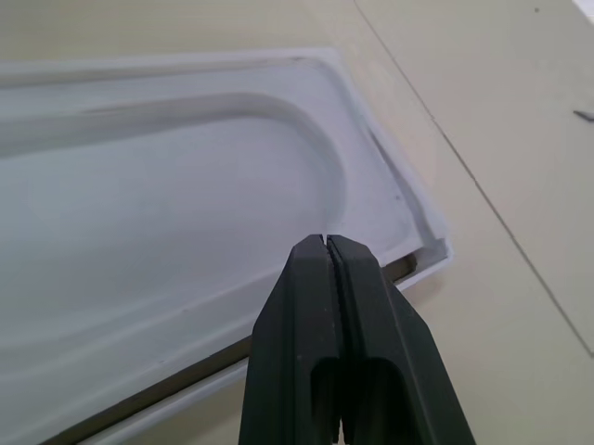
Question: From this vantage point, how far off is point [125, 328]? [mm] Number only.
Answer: 86

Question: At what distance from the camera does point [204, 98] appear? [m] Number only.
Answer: 0.118

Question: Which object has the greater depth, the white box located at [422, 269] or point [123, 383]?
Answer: white box located at [422, 269]

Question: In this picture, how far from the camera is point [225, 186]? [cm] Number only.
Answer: 11.7

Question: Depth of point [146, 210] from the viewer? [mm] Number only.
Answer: 103

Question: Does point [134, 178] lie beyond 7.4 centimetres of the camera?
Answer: yes

